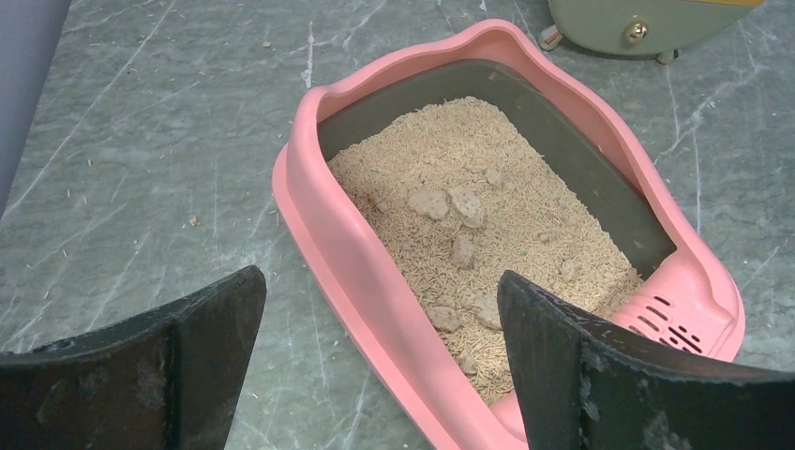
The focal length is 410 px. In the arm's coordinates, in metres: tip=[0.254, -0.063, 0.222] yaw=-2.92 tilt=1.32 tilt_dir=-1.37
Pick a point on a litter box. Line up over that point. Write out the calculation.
Litter box: at (487, 65)
Where the gripper would land: (367, 339)
Error right in the picture ≈ 0.106 m
Error up in the picture ≈ 0.264 m
Picture right, in the arm's axes = (cos(yaw), sin(yaw)) = (cos(-2.92), sin(-2.92)) = (-0.976, -0.220)
Picture up, in the arm's axes = (-sin(yaw), cos(yaw)) = (0.220, -0.976)
Move = error right × picture right + error up × picture up = 0.106 × (-0.976, -0.220) + 0.264 × (0.220, -0.976) = (-0.045, -0.281) m
Target = tip + move = (0.254, -0.063) + (-0.045, -0.281) = (0.209, -0.344) m
Distance to move = √((-0.045)² + (-0.281)²) = 0.285 m
Lined up before moving (within 0.02 m)? 0.285 ≥ 0.02, so no
